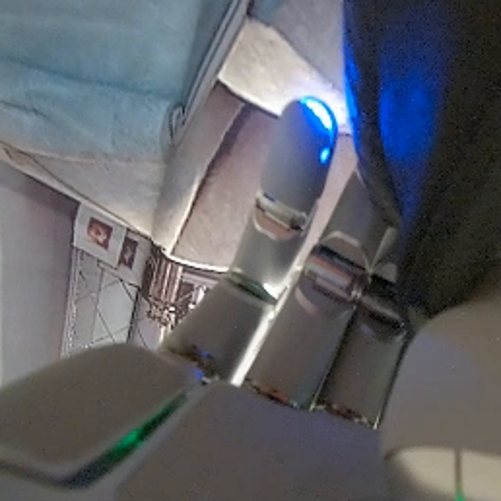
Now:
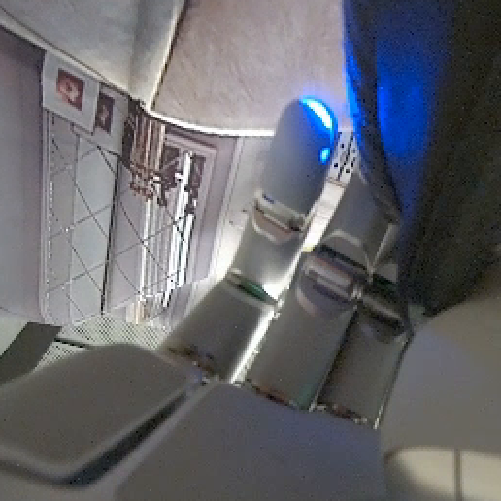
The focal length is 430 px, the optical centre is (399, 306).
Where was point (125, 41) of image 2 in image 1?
[151, 197]
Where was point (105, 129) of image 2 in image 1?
[128, 265]
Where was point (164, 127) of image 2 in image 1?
[181, 268]
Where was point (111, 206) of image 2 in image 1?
[128, 328]
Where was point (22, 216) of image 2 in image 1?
[46, 333]
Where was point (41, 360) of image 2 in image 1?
hidden
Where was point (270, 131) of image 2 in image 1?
hidden
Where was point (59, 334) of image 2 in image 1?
hidden
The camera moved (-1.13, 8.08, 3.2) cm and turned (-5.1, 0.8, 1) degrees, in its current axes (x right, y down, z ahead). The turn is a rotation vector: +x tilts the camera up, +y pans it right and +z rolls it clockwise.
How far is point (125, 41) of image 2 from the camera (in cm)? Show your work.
Match in image 1: (151, 197)
Lens distortion: small, but non-square pixels can throw off triangulation
Depth by eye ≈ 36.2 cm
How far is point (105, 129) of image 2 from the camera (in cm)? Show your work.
Match in image 1: (128, 265)
Lens distortion: small, but non-square pixels can throw off triangulation
Depth by eye ≈ 40.2 cm
